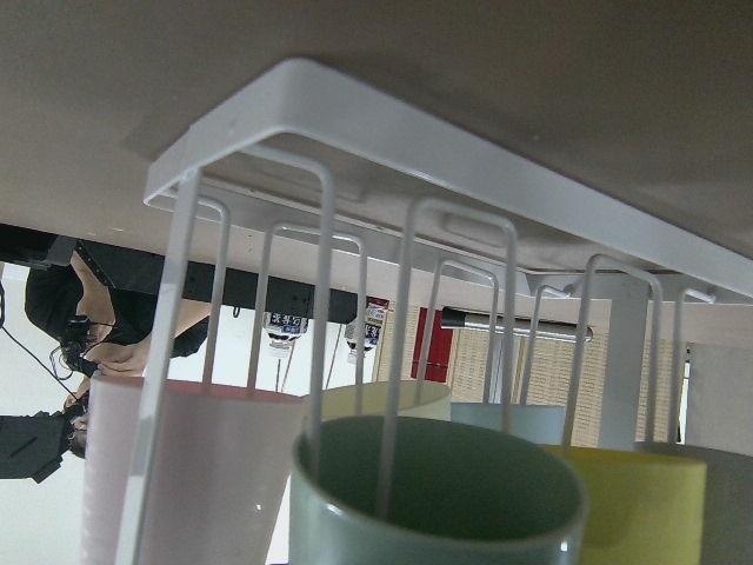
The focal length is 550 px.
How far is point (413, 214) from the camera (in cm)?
14.9
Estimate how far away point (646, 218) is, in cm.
17.1
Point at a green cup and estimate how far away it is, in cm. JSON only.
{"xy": [482, 497], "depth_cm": 16.0}
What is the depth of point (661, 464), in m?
0.160
